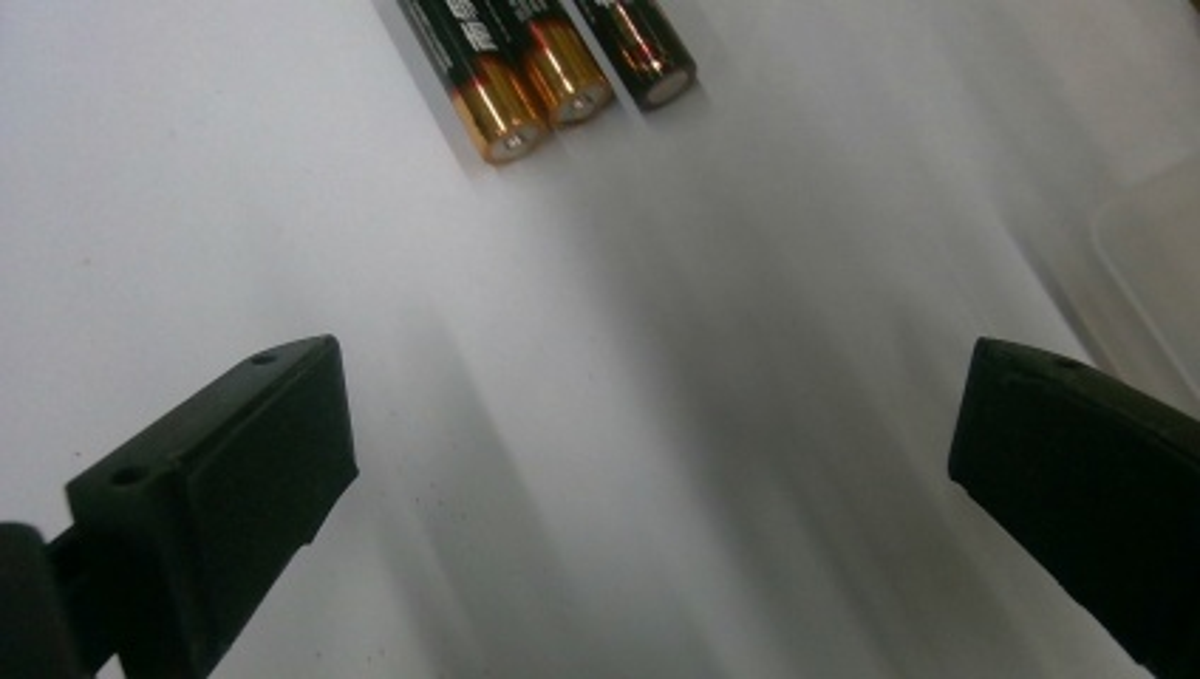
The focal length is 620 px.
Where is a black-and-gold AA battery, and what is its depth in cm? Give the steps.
Pixel: (457, 29)
Edges: (446, 86), (506, 54)
Size in the image = sqrt((506 - 446)^2 + (86 - 54)^2) = 68 px
Real size ≈ 1.3 cm
Distance from the camera = focal length * real size / size in the image = 620 * 1.3 / 68 = 11.9 cm
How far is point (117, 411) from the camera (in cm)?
11.6
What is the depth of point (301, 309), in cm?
12.1
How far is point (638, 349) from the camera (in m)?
0.12
